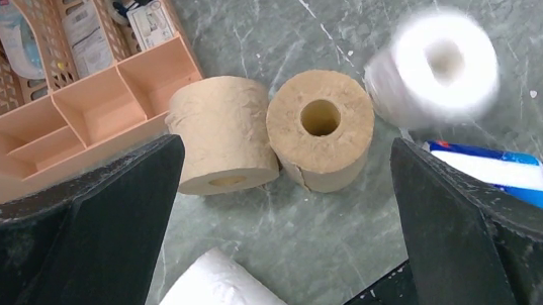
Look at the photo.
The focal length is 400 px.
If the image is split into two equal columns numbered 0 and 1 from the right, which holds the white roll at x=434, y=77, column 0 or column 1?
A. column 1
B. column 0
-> B. column 0
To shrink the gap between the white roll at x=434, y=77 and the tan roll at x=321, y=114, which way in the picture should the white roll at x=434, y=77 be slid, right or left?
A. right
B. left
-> B. left
